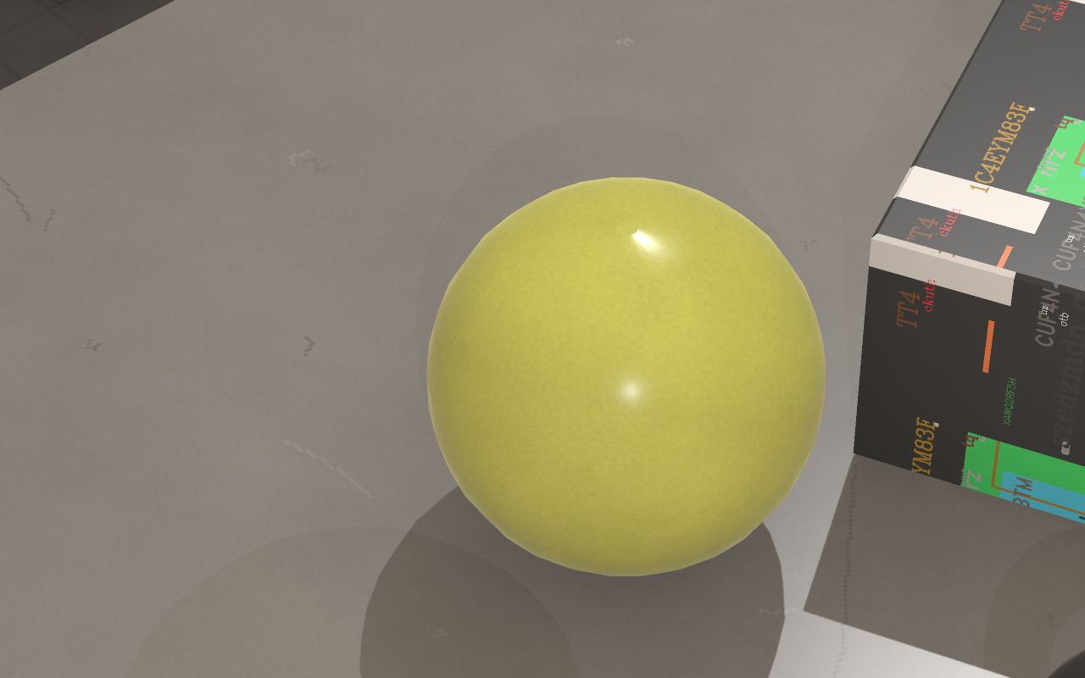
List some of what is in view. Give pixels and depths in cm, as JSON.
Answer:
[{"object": "ball", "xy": [625, 376], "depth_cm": 47.1}]

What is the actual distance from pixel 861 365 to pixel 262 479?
0.353 feet

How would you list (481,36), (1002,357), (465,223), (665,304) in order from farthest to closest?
(481,36), (465,223), (1002,357), (665,304)

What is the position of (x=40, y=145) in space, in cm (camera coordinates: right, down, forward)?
(-10.0, -3.9, 60.1)

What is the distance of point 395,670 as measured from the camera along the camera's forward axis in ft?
1.648

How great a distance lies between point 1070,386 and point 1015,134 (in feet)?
0.151

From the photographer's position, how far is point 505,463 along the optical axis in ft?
1.579

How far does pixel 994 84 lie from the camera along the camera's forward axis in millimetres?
527

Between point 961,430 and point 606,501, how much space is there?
7.7cm

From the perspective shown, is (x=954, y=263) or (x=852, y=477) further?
(x=852, y=477)

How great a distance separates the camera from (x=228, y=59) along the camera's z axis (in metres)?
0.620

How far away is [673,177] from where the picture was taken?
59.1 cm

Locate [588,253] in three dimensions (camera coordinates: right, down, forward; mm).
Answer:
(7, -14, 478)

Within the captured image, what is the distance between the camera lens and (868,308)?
20.11 inches

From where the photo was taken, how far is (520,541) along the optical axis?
0.497 metres

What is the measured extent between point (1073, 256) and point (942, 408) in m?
0.040

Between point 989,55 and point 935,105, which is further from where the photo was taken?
point 935,105

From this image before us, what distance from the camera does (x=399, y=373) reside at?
55.3 centimetres
